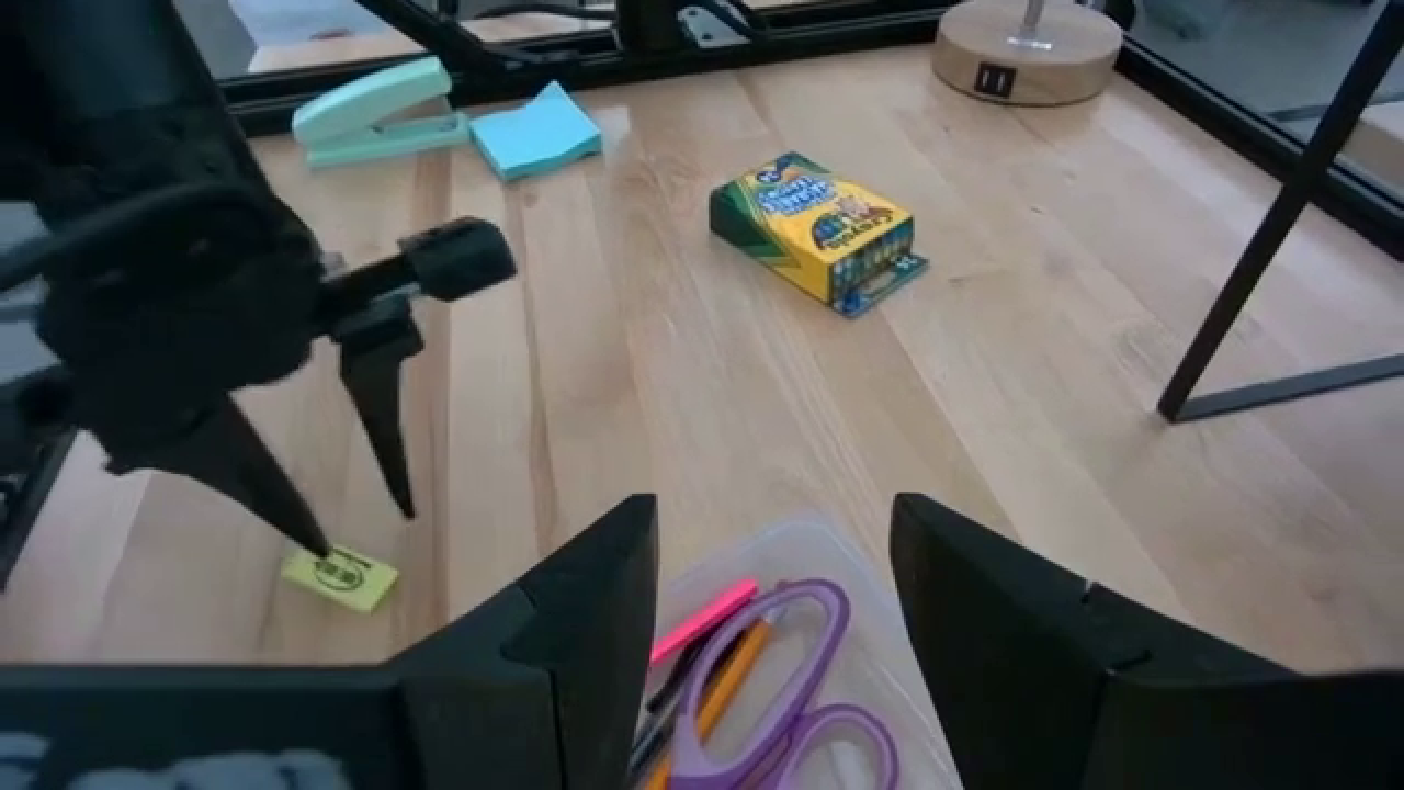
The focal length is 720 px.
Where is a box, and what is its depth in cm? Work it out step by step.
Pixel: (825, 231)
Edge pixels: (736, 179), (905, 281)
Span in pixels = sqrt((905 - 736)^2 + (281 - 179)^2) = 197 px
True span ≈ 11.7 cm
Depth = focal length * true span / span in pixels = 720 * 11.7 / 197 = 42.8 cm
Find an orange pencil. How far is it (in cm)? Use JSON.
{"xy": [725, 687], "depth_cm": 24.6}
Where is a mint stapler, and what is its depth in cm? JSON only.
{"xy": [343, 130], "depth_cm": 50.4}
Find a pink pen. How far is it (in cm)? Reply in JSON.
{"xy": [733, 600], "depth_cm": 26.0}
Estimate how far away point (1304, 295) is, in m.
0.385
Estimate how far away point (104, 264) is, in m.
0.186
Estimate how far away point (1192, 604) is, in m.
0.269
